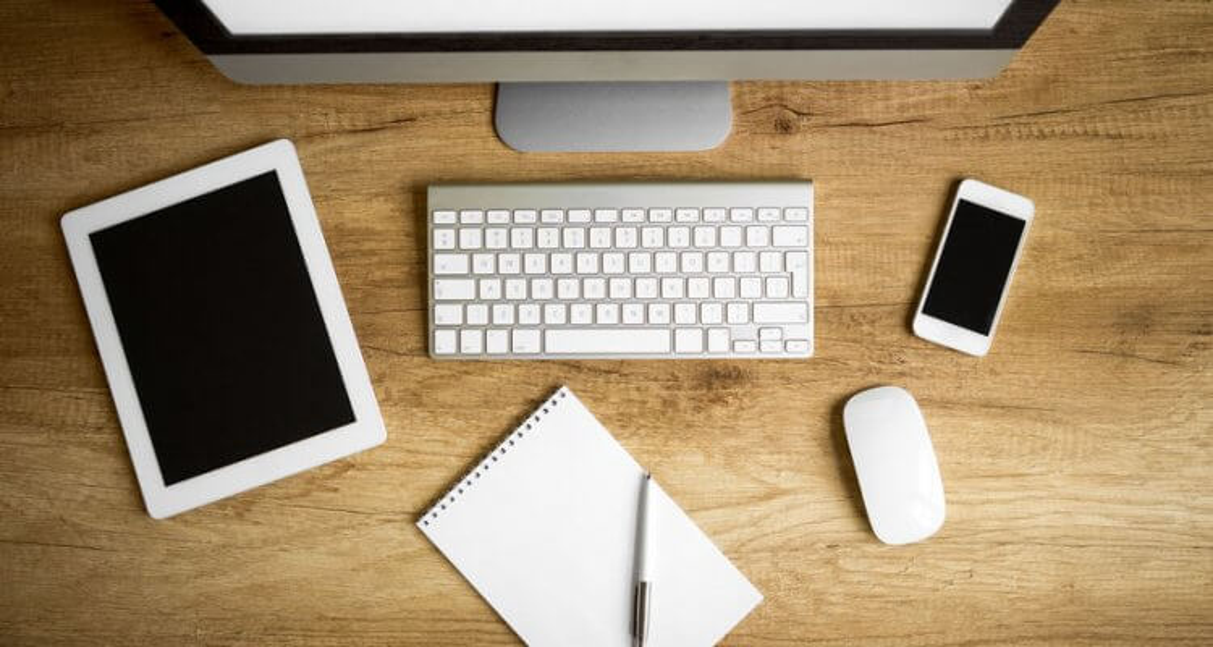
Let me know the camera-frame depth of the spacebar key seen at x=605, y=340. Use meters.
0.79 m
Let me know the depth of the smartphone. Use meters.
0.79 m
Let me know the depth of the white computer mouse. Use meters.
0.78 m
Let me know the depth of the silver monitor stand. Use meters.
0.80 m
